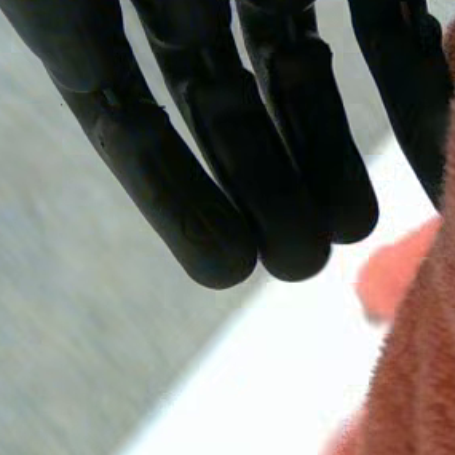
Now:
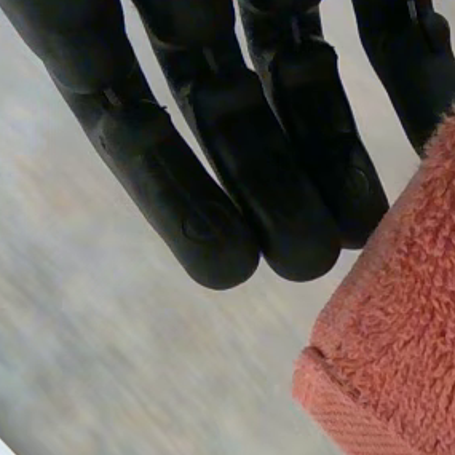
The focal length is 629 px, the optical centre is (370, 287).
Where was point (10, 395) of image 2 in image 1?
out of view
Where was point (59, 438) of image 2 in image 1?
out of view
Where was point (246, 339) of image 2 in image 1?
out of view
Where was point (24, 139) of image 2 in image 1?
out of view
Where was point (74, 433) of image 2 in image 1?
out of view
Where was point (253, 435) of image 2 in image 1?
out of view
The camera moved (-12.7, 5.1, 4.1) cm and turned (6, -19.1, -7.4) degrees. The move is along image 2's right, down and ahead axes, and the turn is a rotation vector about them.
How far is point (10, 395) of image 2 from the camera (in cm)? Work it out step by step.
Same point in image 1: out of view, so can't triangulate
Depth: about 53.1 cm
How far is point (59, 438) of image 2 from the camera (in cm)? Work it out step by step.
Same point in image 1: out of view, so can't triangulate
Depth: about 53.9 cm
